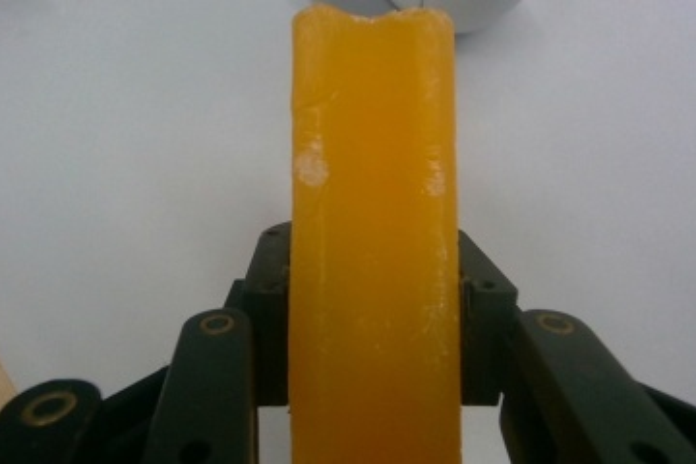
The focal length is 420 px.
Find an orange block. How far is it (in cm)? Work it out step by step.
Pixel: (374, 343)
Edges: (292, 233), (455, 233)
Apparent span = 455 − 292 = 163 px
Real span ≈ 2.8 cm
Depth = focal length × real span ÷ apparent span = 420 × 2.8 ÷ 163 = 7.2 cm
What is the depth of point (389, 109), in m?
0.072
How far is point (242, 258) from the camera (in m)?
0.202
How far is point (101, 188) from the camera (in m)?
0.211
